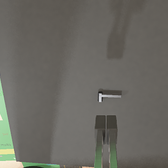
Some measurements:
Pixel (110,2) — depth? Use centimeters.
Approximately 16.8cm.

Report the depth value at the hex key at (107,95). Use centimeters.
Around 21.5cm.

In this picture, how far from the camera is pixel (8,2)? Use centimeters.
Pixel (8,2) sits about 18.5cm away.

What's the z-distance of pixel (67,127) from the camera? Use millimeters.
263mm from the camera.

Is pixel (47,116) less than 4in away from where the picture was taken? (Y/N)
N.

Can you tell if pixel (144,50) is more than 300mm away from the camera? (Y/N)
N.

